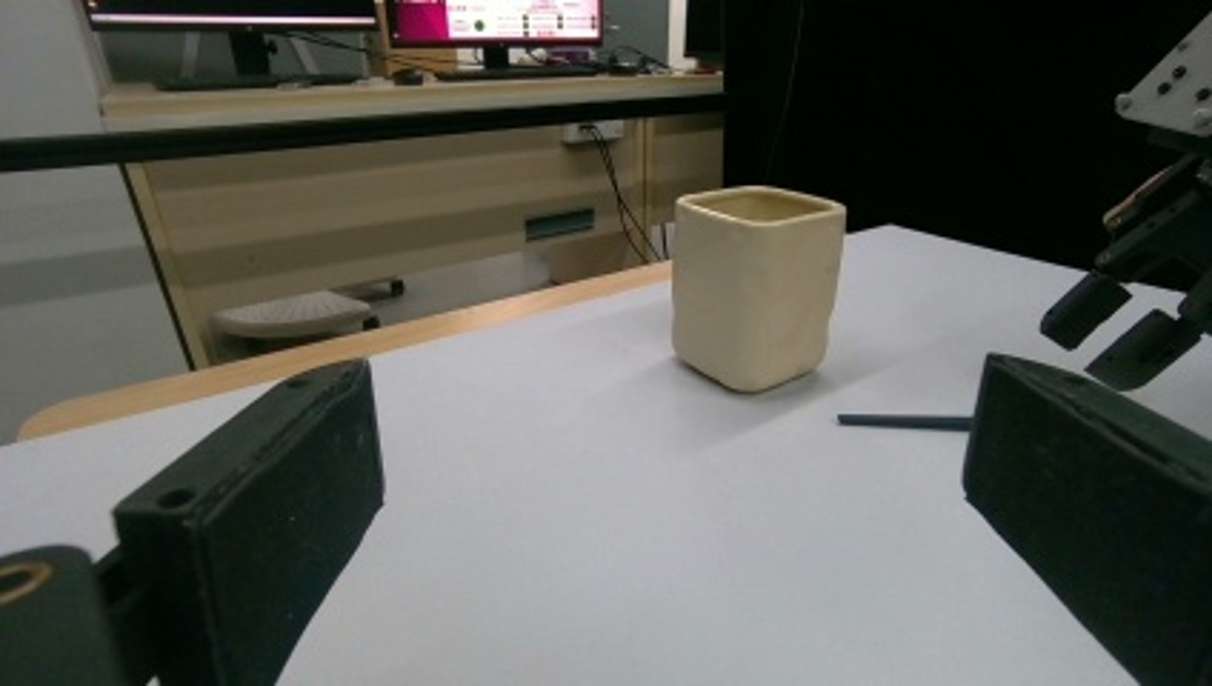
**For a two-finger grasp, how wide is the cup at pixel <758, 235>, in inches? Reply in plain English.**
The cup at pixel <758, 235> is roughly 3.9 inches across.

**Depth reading at the cup at pixel <758, 235>, in inches? Reply in plain English.**
The distance from the camera to the cup at pixel <758, 235> is 12.9 inches.

